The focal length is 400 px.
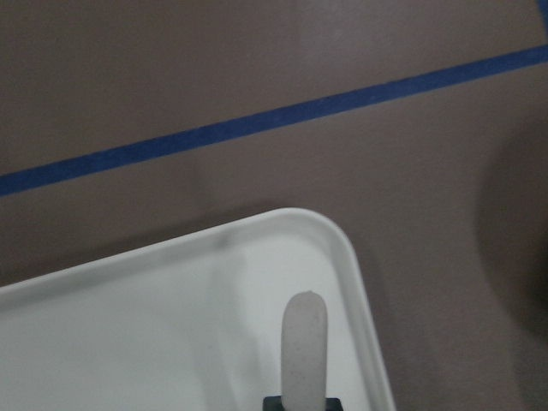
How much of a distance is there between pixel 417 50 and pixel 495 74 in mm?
47

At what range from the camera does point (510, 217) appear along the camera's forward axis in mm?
218

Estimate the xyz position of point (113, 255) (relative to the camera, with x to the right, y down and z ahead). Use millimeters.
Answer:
(-80, 24, 197)

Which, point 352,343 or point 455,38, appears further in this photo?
point 455,38

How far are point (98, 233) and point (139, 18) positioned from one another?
0.11m

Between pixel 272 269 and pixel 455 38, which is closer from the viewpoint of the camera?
pixel 272 269

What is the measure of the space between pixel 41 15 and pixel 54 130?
0.202ft

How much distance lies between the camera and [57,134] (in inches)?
7.89

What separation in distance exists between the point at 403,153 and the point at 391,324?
9.1 cm

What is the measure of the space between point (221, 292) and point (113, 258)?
5.4cm

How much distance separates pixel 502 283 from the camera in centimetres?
21.4

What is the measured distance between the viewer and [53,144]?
0.20 meters

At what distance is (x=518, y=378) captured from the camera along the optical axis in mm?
211

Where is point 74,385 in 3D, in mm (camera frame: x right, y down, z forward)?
(-94, 84, 188)

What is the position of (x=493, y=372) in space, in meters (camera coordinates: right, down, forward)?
(0.116, 0.087, 0.210)

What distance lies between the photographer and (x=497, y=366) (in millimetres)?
210

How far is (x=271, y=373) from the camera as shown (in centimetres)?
19.8

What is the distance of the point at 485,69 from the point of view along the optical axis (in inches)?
8.85

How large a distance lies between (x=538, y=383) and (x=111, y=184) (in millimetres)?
247

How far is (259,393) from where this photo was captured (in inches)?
7.73
